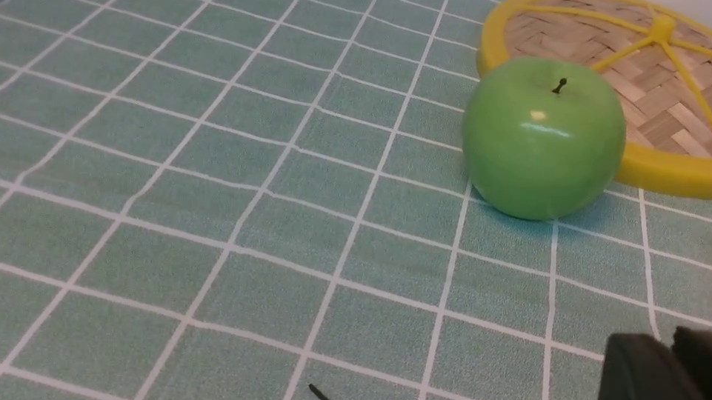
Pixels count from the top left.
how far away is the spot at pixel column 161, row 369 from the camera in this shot around 24.4 cm
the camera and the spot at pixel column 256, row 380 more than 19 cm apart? yep
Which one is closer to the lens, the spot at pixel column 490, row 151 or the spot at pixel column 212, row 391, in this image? the spot at pixel column 212, row 391
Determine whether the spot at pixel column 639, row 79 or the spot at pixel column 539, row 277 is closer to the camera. the spot at pixel column 539, row 277
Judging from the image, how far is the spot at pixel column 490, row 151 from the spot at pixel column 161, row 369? around 16.6 cm
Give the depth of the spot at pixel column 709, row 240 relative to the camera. around 34.7 cm
